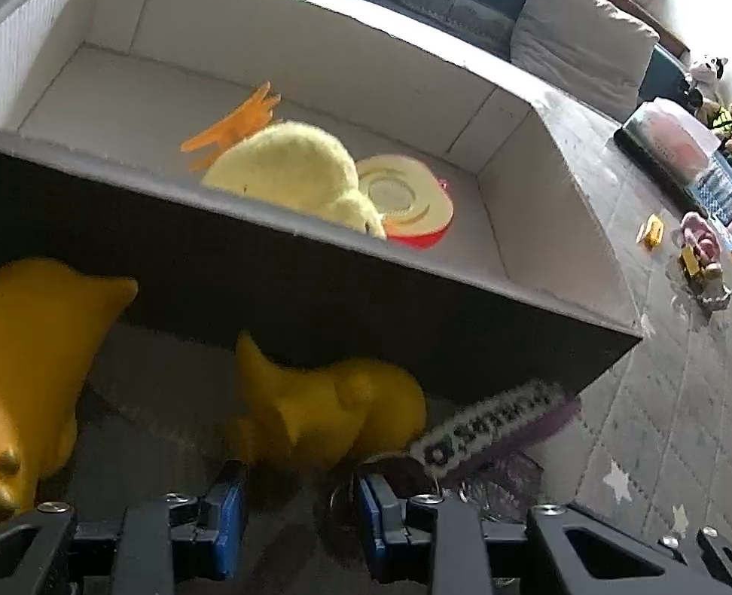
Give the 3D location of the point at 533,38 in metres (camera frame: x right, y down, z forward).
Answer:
(0.622, -0.936, 1.815)

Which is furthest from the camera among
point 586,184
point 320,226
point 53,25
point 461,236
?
point 586,184

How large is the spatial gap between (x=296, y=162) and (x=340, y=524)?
0.131 metres

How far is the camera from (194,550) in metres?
0.094

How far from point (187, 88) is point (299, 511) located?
9.23 inches

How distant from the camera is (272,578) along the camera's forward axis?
6.29 inches

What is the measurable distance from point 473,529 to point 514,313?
11.2cm

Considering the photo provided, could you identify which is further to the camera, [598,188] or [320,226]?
[598,188]

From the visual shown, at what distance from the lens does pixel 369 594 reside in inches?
6.74

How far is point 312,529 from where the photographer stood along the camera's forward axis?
0.177 meters

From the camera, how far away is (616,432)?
0.942 feet

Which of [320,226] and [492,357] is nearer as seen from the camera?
[320,226]

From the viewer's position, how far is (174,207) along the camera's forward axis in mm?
145

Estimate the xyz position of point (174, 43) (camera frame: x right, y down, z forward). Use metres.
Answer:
(-0.106, -0.150, 0.288)

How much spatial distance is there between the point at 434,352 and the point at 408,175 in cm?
9.9

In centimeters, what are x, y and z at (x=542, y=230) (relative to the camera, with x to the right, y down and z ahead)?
(9.8, -3.7, 29.8)

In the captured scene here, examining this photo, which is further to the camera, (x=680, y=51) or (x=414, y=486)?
(x=680, y=51)

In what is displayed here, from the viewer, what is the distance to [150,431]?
172mm

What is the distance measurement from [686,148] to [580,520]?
722mm

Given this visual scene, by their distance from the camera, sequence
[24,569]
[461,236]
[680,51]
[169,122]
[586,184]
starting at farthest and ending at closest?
[680,51]
[586,184]
[461,236]
[169,122]
[24,569]

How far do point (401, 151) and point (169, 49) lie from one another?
155mm

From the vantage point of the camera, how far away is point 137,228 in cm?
15.1

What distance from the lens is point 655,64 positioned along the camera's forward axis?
6.557 feet
